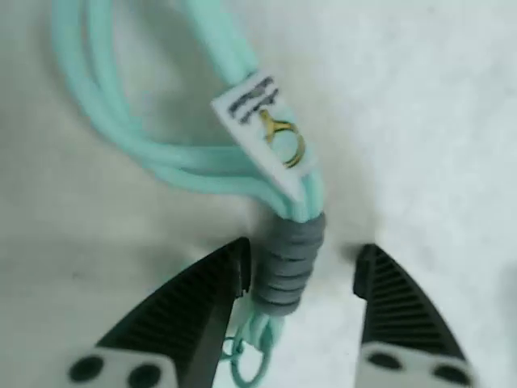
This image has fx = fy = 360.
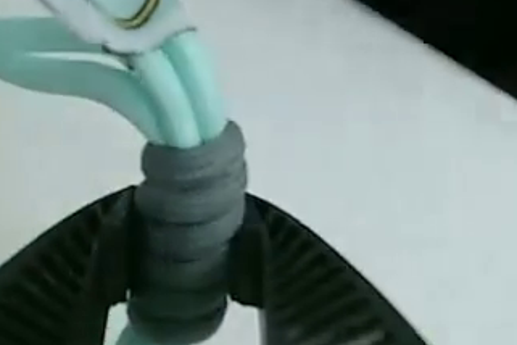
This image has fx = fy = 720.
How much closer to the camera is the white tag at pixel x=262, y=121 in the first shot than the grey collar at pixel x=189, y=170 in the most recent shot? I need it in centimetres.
2.0 cm
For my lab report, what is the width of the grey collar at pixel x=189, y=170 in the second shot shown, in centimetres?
1.7 cm
